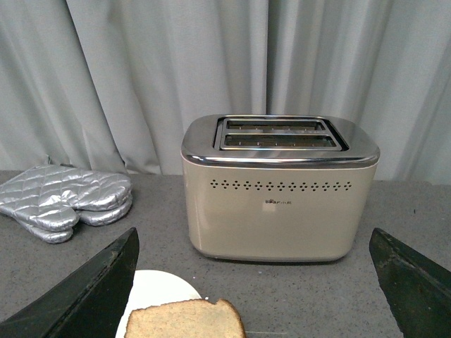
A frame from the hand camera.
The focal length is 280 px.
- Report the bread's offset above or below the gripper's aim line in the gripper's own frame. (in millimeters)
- That's 232 millimetres down, gripper frame.
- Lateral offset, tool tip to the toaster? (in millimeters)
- Best guess: 54 millimetres right.
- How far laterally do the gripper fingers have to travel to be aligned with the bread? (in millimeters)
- From here, 54 millimetres left.
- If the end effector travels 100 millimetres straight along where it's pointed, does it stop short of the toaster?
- Yes.
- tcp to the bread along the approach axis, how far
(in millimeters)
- 112 millimetres along the approach axis.
